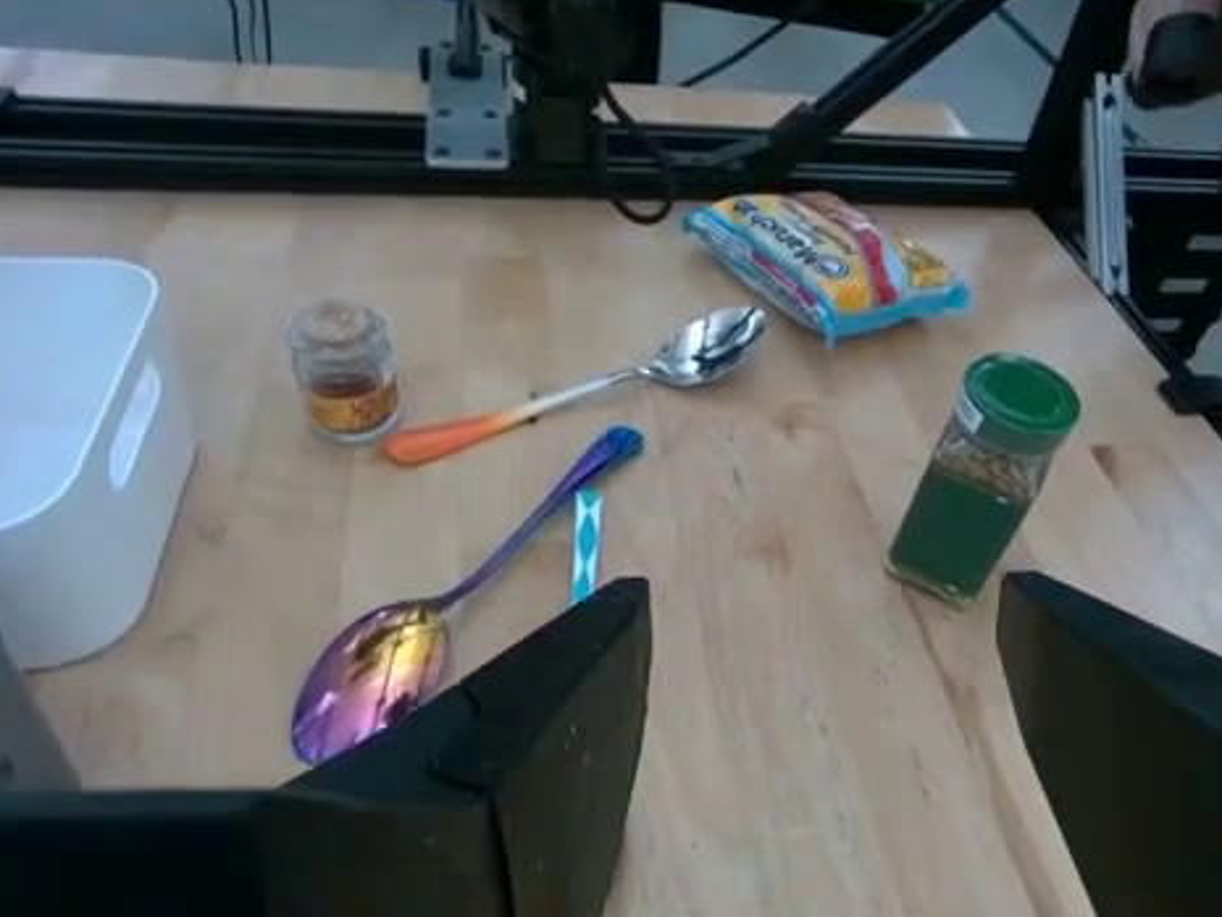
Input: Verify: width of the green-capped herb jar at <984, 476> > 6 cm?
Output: no
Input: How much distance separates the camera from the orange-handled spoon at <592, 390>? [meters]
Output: The camera is 0.430 m from the orange-handled spoon at <592, 390>.
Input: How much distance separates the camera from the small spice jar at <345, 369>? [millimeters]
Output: Around 364 mm.
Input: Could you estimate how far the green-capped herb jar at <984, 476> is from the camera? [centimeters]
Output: The depth is 32.3 cm.
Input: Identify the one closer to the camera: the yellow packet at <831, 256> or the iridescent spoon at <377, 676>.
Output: Closer: the iridescent spoon
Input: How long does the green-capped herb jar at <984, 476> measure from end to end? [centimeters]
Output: Looks like 10.8 cm.
